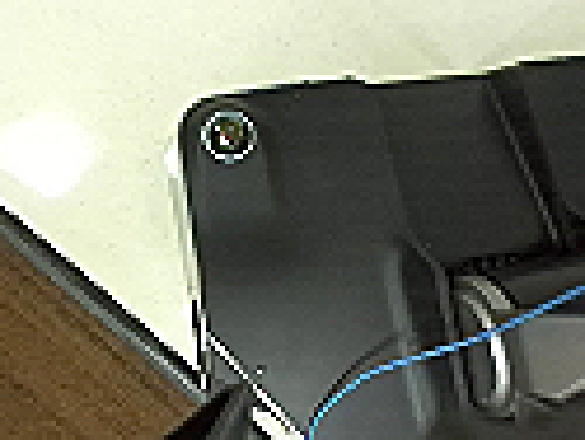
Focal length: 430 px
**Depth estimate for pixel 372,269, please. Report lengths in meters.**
0.427 m

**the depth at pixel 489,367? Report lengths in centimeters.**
34.9 cm

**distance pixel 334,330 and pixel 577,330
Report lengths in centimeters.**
20.2 cm

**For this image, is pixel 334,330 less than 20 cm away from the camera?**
nope

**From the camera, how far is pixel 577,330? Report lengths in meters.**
0.292 m

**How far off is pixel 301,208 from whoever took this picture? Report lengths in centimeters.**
44.1 cm

